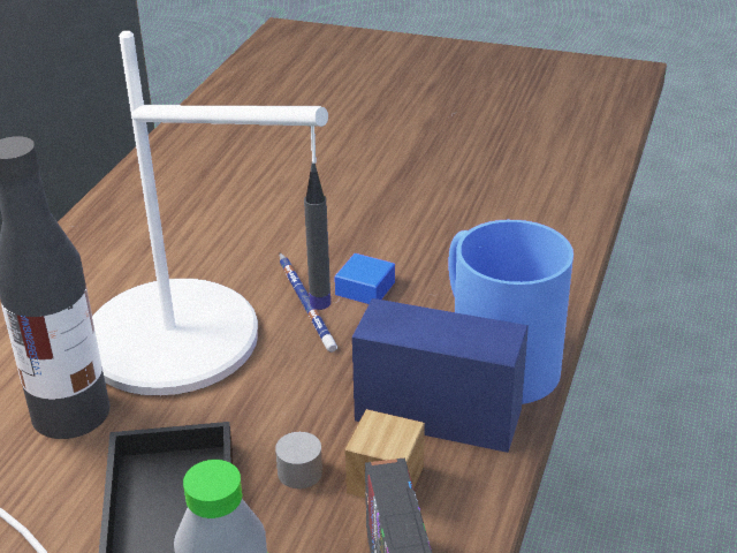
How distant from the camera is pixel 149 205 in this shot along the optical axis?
2.789ft

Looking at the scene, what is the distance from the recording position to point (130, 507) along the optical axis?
77.7 cm

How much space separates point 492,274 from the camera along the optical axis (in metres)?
0.89

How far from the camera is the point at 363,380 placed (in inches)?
32.38

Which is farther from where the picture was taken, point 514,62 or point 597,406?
point 597,406

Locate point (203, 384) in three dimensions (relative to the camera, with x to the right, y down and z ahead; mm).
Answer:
(-129, 84, 876)

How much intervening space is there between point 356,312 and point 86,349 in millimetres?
245

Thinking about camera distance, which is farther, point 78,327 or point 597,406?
point 597,406

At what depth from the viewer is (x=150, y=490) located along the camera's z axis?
0.79 m

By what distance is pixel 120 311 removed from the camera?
0.94 m

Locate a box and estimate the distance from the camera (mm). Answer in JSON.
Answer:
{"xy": [441, 371], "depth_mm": 795}

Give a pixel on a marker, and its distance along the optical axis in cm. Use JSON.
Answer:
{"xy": [317, 242], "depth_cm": 74.0}

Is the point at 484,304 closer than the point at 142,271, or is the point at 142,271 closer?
the point at 484,304

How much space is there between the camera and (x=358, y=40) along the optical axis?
4.651ft

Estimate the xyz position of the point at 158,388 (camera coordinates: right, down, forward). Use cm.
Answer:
(-16.2, 8.7, 86.8)

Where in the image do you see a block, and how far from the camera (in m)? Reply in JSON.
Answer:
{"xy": [364, 279], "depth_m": 0.961}

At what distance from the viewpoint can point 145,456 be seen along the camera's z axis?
0.82 meters

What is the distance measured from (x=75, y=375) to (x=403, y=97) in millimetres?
606

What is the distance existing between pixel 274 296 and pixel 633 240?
139.3 cm

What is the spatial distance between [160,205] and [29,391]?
1.080 feet
